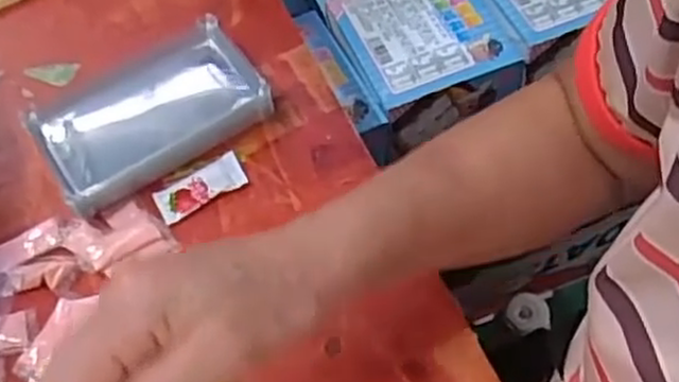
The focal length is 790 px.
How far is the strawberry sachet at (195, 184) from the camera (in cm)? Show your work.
Endpoints: (158, 213), (242, 165)
Real span: about 6.1 cm
Apparent span = sqrt((242 - 158)^2 + (213 - 165)^2) = 97 px
Distance = focal length * real span / apparent span = 790 * 6.1 / 97 = 49.7 cm
